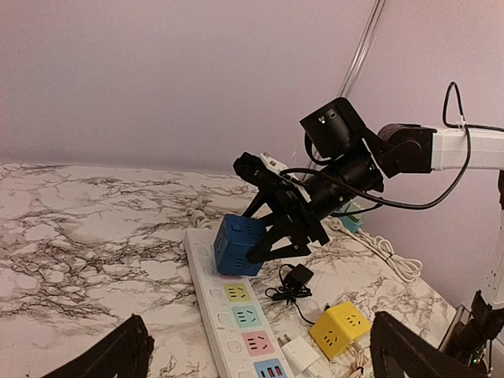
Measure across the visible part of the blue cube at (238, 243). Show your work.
Real span: about 8.0 cm
Edge pixels: (236, 274), (241, 217)
Span in pixels = sqrt((241 - 236)^2 + (274 - 217)^2) = 57 px
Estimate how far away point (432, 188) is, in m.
0.670
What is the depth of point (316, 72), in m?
0.805
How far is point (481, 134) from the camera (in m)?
0.261
